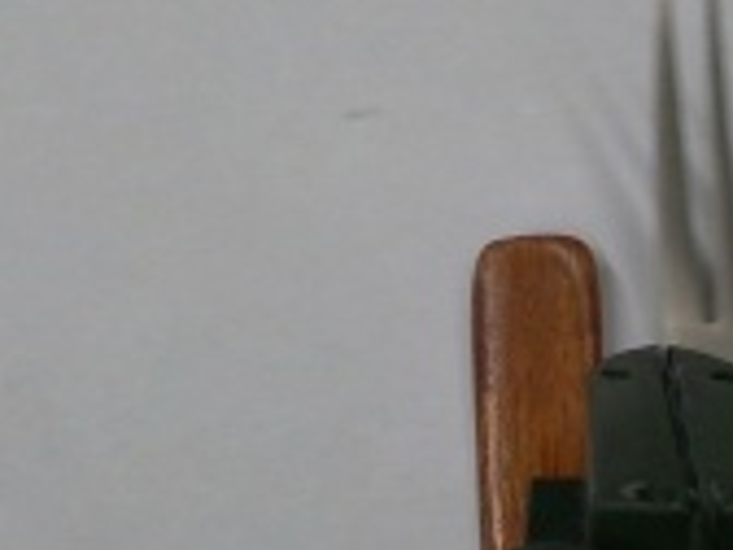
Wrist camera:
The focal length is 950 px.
- pixel (41, 460) depth value: 13.3 cm
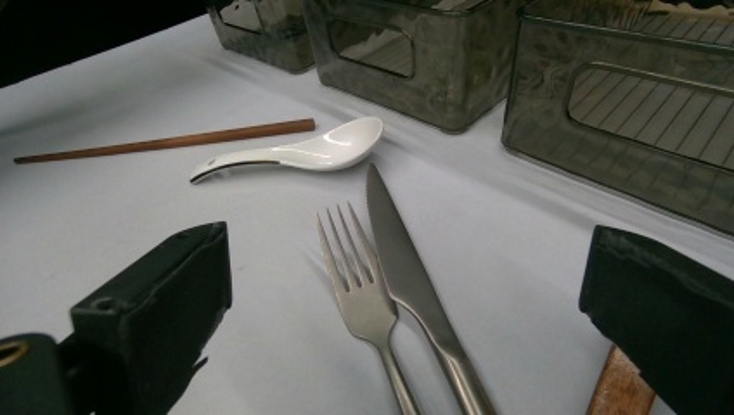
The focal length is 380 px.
- pixel (141, 196) depth value: 25.1 cm
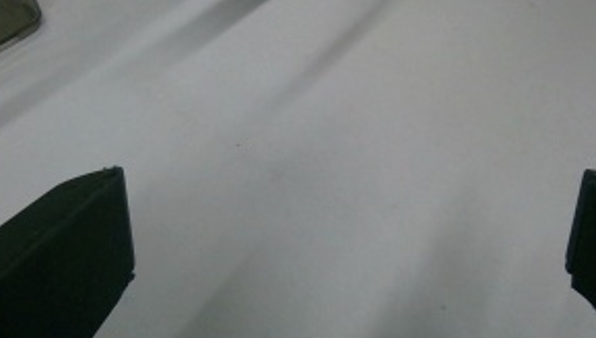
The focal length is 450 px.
- pixel (512, 116) depth value: 17.1 cm
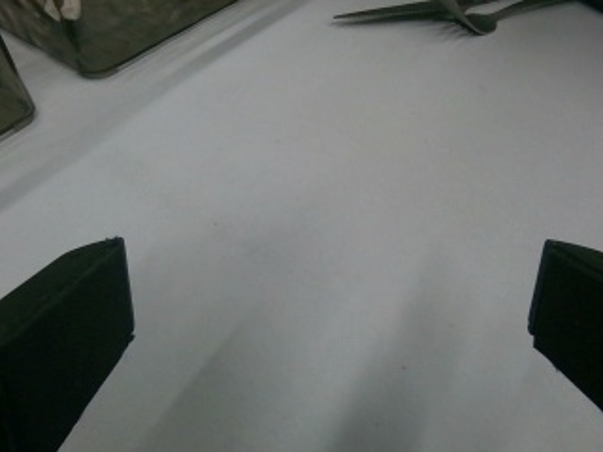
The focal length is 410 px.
- pixel (357, 257) depth value: 15.0 cm
